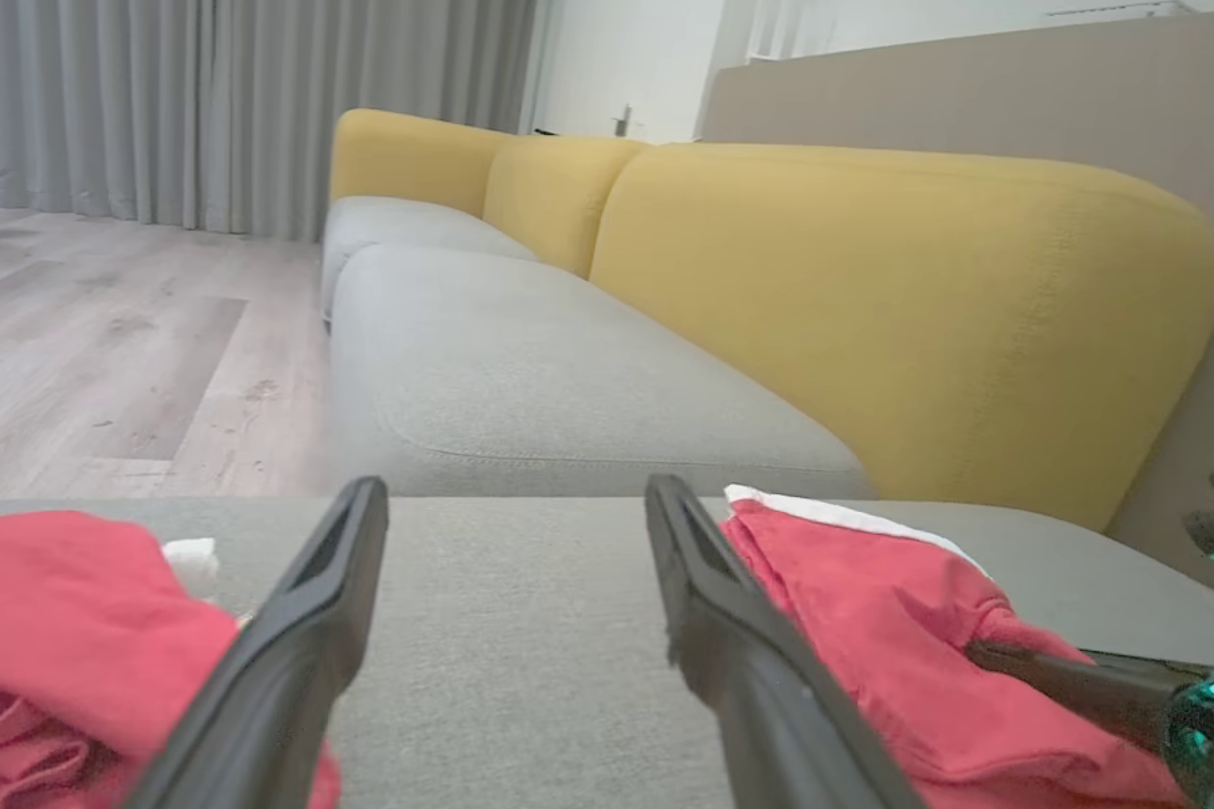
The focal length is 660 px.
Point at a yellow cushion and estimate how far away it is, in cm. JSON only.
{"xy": [964, 297], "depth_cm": 68.4}
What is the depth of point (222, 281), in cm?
236.0
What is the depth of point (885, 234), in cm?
79.2
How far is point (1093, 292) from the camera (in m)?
0.620
